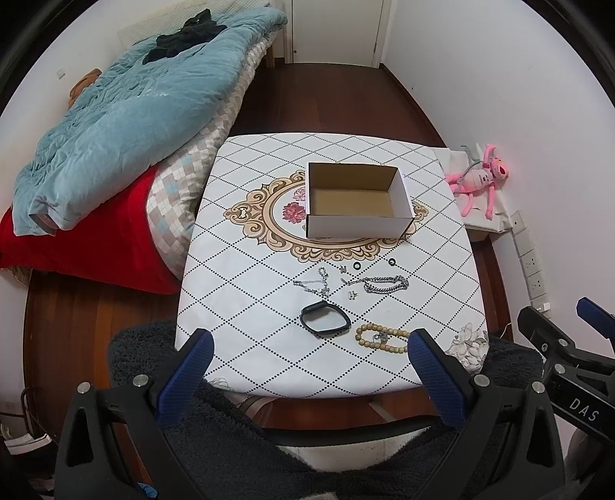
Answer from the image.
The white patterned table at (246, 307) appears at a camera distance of 0.356 metres.
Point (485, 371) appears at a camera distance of 0.318 metres.
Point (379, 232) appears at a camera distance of 0.393 metres.
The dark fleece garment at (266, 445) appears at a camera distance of 0.249 metres.
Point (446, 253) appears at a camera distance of 0.404 metres.
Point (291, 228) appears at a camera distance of 0.415 metres.
